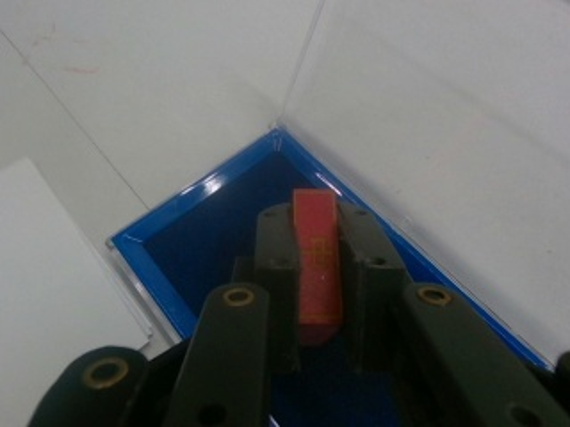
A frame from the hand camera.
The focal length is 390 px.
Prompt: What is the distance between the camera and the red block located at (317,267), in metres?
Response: roughly 0.091 m

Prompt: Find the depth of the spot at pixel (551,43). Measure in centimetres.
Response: roughly 22.0 cm

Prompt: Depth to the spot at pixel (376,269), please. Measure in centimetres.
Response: roughly 7.4 cm

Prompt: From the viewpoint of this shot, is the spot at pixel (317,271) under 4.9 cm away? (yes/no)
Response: no

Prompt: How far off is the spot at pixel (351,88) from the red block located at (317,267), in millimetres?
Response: roughly 137 mm

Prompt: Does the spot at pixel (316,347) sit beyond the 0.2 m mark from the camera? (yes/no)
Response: no

